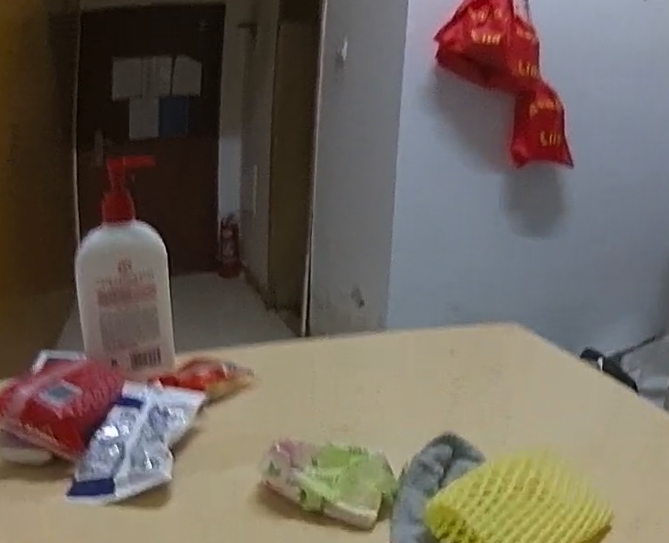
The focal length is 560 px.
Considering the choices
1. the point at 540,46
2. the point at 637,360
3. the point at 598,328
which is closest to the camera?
the point at 540,46

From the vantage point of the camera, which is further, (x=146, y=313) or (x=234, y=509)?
(x=146, y=313)

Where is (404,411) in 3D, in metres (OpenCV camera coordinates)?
(0.057, 0.113, 0.442)

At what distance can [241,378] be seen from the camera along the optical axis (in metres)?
0.48

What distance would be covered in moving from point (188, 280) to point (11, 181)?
212.0 centimetres

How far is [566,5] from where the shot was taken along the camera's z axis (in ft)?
5.62

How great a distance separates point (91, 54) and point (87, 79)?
194mm

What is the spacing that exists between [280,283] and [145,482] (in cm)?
289.1

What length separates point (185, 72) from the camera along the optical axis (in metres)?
3.85

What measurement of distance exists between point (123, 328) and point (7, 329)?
5.558ft

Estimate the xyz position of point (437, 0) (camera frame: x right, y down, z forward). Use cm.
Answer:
(28.6, -86.0, 158.8)

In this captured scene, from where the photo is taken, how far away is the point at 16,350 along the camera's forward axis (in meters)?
1.87

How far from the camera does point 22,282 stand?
2.10 m

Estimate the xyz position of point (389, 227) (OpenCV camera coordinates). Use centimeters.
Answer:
(16.6, -13.9, 174.3)

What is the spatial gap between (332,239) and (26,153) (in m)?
1.44

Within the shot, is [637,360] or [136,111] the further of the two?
[136,111]

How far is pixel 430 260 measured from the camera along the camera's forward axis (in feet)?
5.84

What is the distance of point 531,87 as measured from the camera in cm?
164.2

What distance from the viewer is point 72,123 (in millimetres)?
3584

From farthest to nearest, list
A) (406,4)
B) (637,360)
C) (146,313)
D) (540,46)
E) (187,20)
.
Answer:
(187,20) → (637,360) → (540,46) → (406,4) → (146,313)

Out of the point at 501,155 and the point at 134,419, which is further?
the point at 501,155

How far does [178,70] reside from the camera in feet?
12.56

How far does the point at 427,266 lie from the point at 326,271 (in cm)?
63.6
